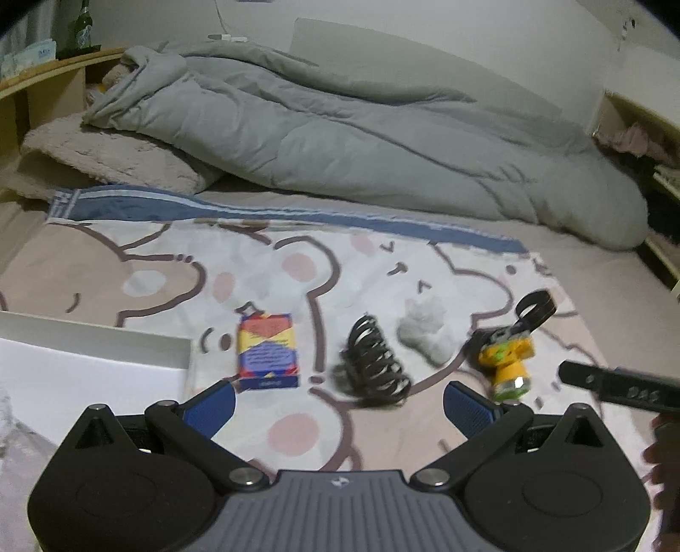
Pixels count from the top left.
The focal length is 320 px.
[request] Please identify which of the surface at x=489, y=164 and the surface at x=225, y=212 is nearest the camera.
[reply] surface at x=225, y=212
[request] Give me the range from the camera to the surface at x=485, y=350. Report lengths in centimeters. Leave out the unit.
[reply] 35.7
[request] From the camera's viewpoint, is the surface at x=452, y=399 closer in than the surface at x=201, y=506? (yes/no)
[reply] no
[request] Depth of the surface at x=160, y=322 from the viewer (centimeters)? Leave out the unit.
[reply] 33.4
[request] If I'm looking through this camera, how far away is the surface at x=537, y=371 (centimeters)? Leave out the unit.
[reply] 37.9
[request] what's the real distance the surface at x=225, y=212 to the surface at x=489, y=164
Report lengths in centimeters. Leave out the unit.
[reply] 61.2
